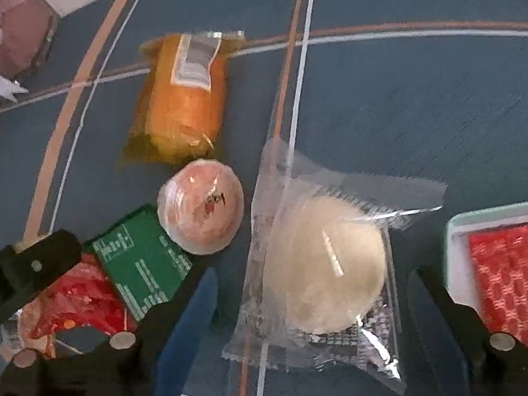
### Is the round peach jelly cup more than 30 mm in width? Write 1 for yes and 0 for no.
1

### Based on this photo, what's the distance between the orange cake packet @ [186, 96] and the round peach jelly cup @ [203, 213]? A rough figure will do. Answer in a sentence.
That's roughly 67 mm.

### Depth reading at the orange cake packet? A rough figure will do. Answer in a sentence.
I'd estimate 193 mm.

